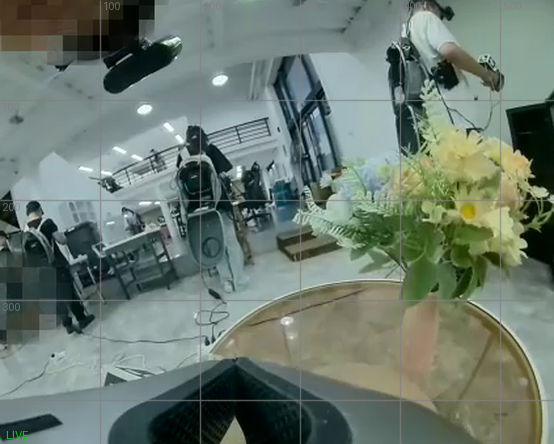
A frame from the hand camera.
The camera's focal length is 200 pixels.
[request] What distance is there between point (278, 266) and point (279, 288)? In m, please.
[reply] Around 0.51 metres
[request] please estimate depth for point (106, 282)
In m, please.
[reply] Around 2.21 metres
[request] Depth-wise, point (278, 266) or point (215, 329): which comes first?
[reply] Point (215, 329)
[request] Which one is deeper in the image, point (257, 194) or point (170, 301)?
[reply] Point (257, 194)
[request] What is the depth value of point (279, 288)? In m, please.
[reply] Around 1.56 metres
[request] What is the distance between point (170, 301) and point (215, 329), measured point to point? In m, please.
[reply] Around 0.89 metres
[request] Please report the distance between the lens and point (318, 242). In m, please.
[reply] Around 2.23 metres
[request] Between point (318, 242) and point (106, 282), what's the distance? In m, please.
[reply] Around 3.09 metres
